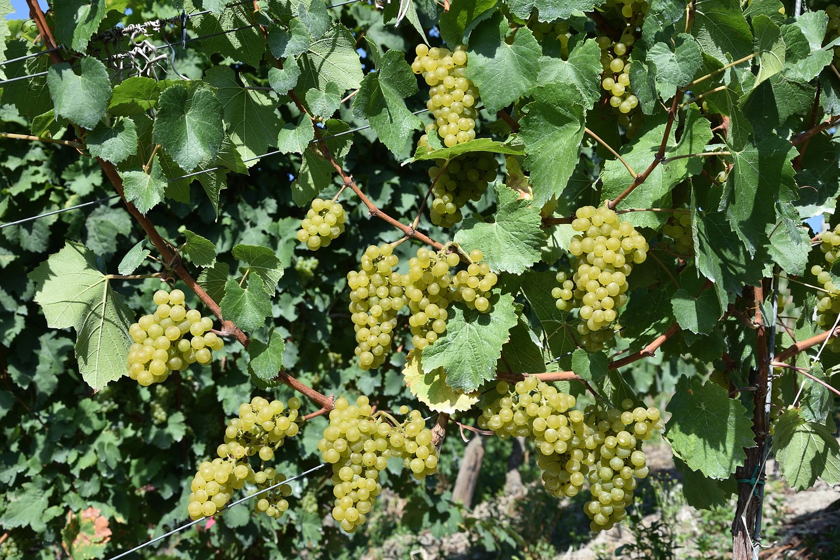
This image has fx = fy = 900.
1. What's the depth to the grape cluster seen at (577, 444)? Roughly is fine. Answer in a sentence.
Relative to the camera, the grape cluster seen at (577, 444) sits at a depth of 949 mm.
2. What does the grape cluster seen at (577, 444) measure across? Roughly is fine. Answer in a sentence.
The span of the grape cluster seen at (577, 444) from edge to edge is 126 mm.
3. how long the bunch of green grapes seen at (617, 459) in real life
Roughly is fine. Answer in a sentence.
Based on the photo, the length of the bunch of green grapes seen at (617, 459) is estimated at 141 mm.
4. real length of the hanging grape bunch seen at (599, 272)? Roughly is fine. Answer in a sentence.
From one end to the other, the hanging grape bunch seen at (599, 272) is roughly 142 mm.
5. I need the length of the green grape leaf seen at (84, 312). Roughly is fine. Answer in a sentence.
The longest measurement of the green grape leaf seen at (84, 312) is around 152 mm.
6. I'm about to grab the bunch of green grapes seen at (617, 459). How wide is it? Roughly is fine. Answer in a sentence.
Edge to edge, the bunch of green grapes seen at (617, 459) spans 66 mm.
